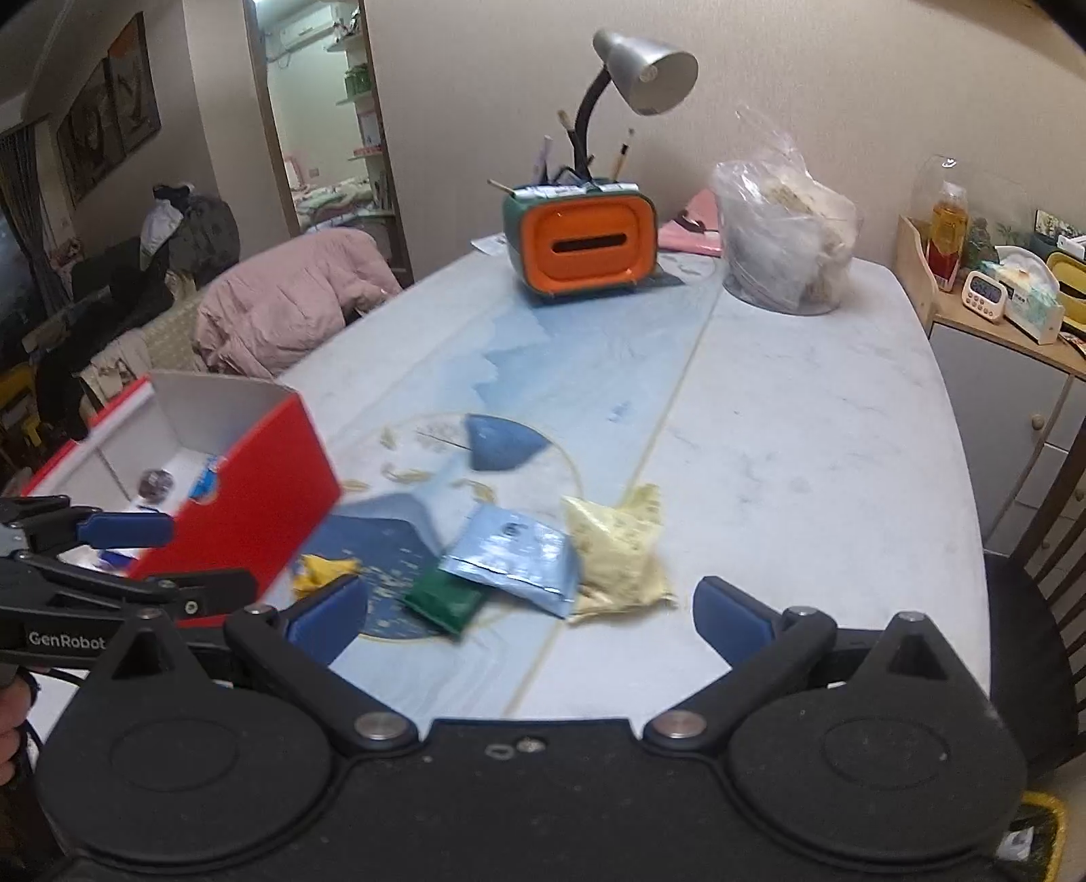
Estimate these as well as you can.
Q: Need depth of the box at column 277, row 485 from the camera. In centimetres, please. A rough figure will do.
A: It's roughly 34 cm from the lens.
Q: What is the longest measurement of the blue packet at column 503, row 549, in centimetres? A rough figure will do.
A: 8 cm end to end.
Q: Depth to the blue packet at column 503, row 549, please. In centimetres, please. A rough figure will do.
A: Roughly 32 cm.
